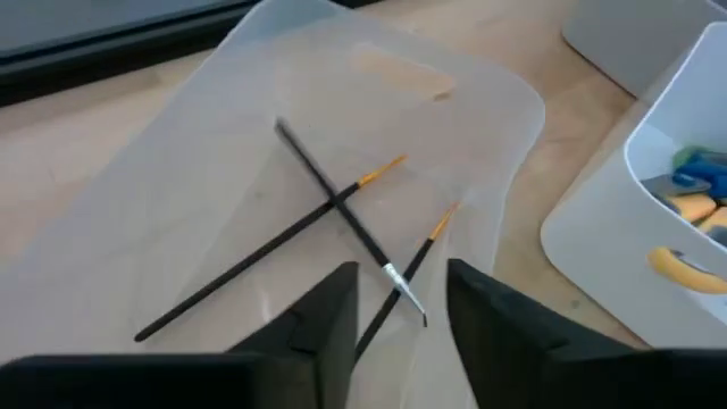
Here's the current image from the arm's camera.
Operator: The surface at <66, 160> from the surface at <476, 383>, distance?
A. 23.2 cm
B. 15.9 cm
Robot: A. 23.2 cm
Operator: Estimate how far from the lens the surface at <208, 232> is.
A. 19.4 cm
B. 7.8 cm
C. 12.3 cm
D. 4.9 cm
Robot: A. 19.4 cm
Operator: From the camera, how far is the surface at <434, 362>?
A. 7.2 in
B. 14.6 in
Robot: A. 7.2 in
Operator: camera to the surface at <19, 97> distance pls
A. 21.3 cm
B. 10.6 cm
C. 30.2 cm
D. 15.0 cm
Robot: A. 21.3 cm
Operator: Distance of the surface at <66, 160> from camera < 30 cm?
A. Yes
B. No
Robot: A. Yes
